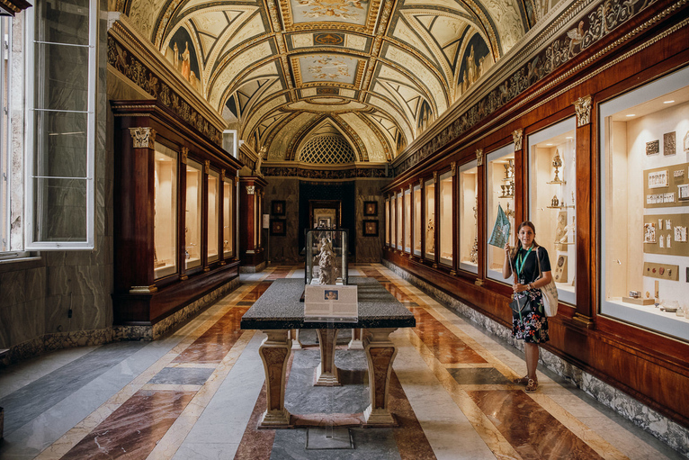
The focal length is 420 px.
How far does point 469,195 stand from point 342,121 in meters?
12.3

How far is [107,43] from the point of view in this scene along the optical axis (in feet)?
19.7

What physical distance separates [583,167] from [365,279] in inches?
115

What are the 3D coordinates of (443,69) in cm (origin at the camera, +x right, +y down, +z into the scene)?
(251, -405, 1050)

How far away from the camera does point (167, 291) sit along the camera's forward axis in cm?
699

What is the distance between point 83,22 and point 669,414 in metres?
7.78

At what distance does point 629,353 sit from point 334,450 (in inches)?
110

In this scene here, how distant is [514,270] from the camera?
457cm

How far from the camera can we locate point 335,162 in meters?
22.1

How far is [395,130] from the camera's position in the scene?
19417 millimetres

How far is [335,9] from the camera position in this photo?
9.56 meters

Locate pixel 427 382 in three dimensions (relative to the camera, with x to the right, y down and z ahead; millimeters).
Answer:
(932, 1703, 4658)

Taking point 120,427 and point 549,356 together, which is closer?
point 120,427

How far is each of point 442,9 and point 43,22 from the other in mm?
6996

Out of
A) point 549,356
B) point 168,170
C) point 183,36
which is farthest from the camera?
point 183,36

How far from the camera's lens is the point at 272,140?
20714 millimetres

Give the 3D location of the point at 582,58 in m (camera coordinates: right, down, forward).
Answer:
(2.56, -1.84, 4.47)

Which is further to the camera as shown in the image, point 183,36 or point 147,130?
point 183,36

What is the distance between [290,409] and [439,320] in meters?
4.60

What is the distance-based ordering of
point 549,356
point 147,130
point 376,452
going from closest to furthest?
1. point 376,452
2. point 549,356
3. point 147,130

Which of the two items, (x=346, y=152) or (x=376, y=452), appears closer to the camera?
(x=376, y=452)

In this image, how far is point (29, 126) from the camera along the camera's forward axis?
16.5 feet

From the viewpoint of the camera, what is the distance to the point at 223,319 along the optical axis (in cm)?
797
